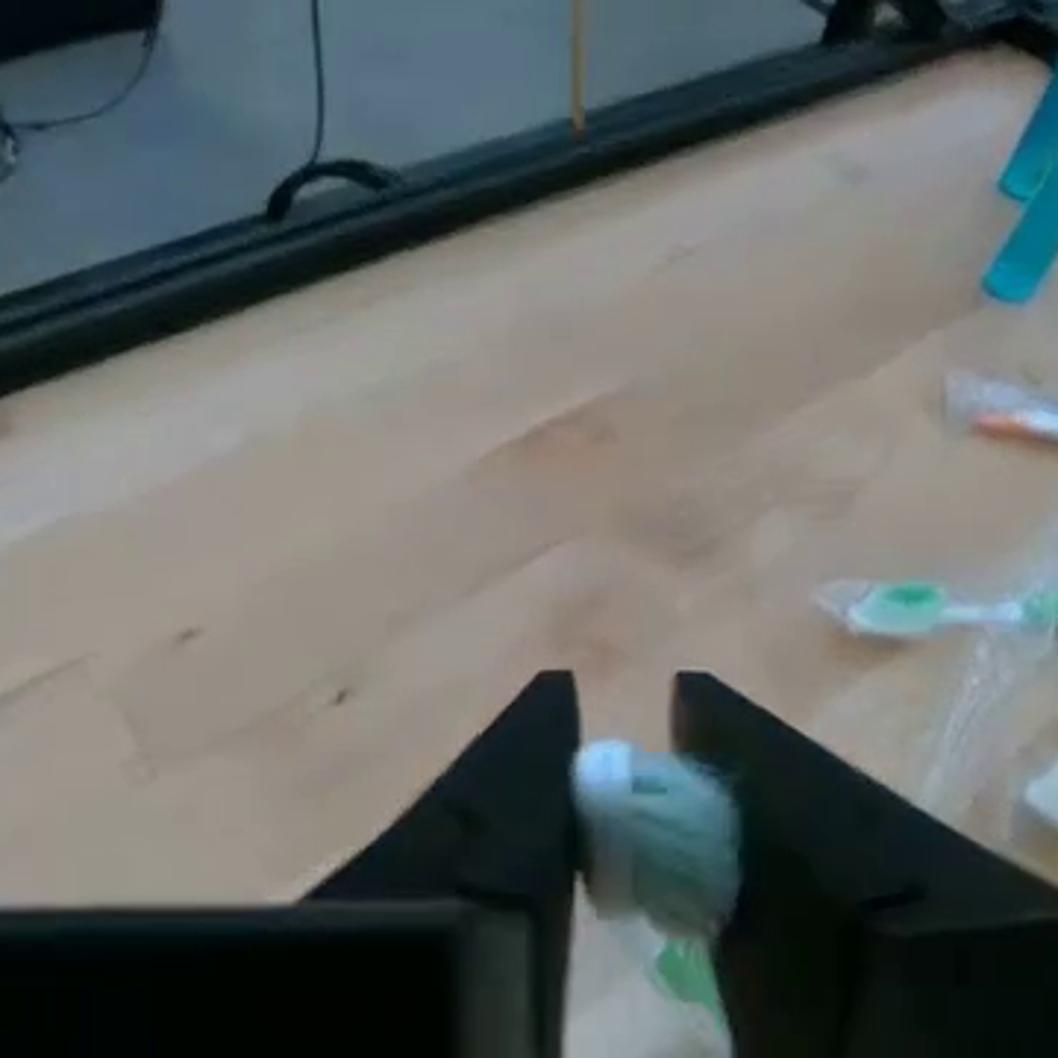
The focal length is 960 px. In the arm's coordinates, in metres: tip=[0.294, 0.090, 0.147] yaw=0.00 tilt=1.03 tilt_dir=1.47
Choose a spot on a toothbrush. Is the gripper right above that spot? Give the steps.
Toothbrush: pixel (1006, 409)
Where the gripper would land: (476, 1017)
Gap right in the image ~ 0.207 m
Gap up in the image ~ 0.229 m
Image right, in the arm's axes = (cos(yaw), sin(yaw)) = (cos(0.00), sin(0.00)) = (1.000, 0.000)
Image up, in the arm's axes = (-sin(yaw), cos(yaw)) = (0.000, 1.000)
Move = gap right * image right + gap up * image up = 0.207 * (1.000, 0.000) + 0.229 * (0.000, 1.000) = (0.207, 0.229) m
Target = tip + move = (0.294, 0.090) + (0.207, 0.229) = (0.501, 0.319) m
Distance to move = sqrt(0.207**2 + 0.229**2) = 0.309 m
Lined up (within 0.02 m)? 0.309 >= 0.02, so no
